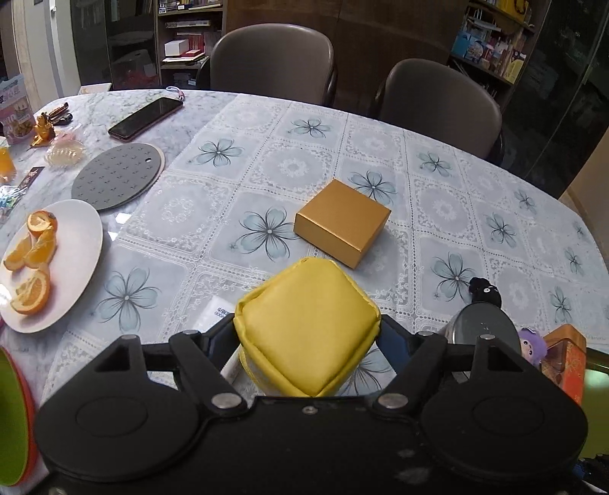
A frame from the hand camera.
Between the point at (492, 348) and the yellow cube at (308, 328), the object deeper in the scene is the yellow cube at (308, 328).
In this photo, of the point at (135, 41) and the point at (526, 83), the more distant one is the point at (135, 41).
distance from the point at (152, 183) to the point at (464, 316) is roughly 417 mm
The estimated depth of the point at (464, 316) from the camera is 202 mm.
